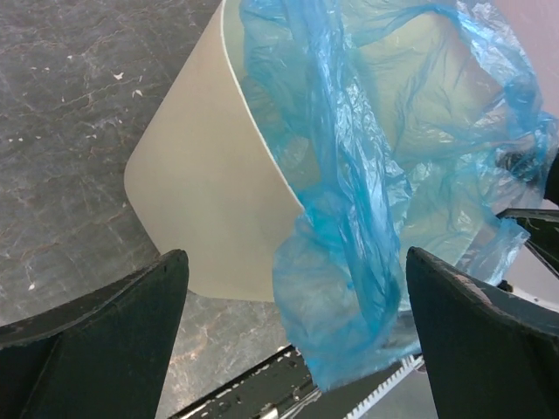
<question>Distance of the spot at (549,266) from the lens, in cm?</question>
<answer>26.3 cm</answer>
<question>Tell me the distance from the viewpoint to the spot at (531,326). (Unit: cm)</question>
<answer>7.1 cm</answer>
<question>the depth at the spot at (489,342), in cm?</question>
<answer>8.1 cm</answer>
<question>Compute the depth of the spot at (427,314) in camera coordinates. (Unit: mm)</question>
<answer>120 mm</answer>
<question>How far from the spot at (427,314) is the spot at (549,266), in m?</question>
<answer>0.206 m</answer>
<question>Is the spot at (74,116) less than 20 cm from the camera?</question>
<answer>no</answer>
